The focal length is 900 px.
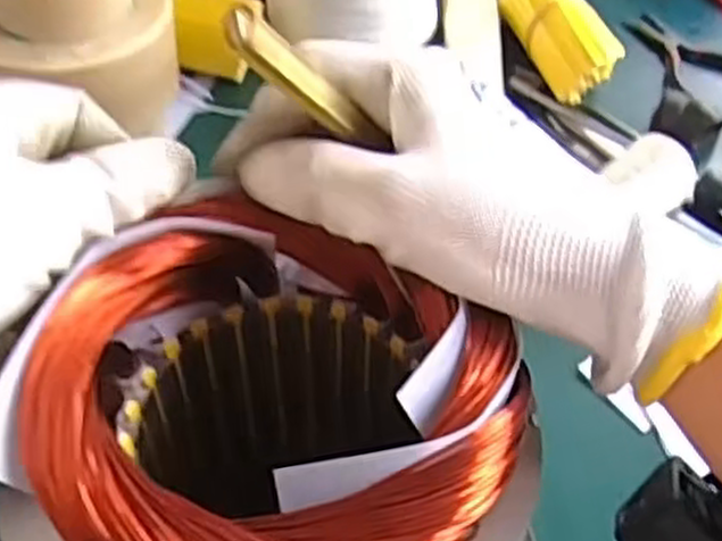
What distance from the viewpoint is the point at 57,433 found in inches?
9.01

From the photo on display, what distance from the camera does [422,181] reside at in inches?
9.37

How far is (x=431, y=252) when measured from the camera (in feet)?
0.796

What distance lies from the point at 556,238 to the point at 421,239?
0.036 metres

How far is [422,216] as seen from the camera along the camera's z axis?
23.8 centimetres

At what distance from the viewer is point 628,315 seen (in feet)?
0.769

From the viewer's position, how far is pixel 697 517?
0.270m

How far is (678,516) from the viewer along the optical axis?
0.271 m

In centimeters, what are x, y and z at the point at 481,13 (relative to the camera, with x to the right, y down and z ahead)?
(8.6, -18.2, 62.8)

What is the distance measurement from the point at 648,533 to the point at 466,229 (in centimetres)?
12.3

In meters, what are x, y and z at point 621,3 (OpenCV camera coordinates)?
(0.208, -0.213, 0.696)

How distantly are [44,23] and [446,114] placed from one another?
1.073ft

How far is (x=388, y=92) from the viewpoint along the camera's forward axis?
263mm

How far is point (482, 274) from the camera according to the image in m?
0.242

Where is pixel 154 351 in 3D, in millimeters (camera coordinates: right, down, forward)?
(-63, 25, 293)

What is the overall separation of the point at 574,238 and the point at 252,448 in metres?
0.181
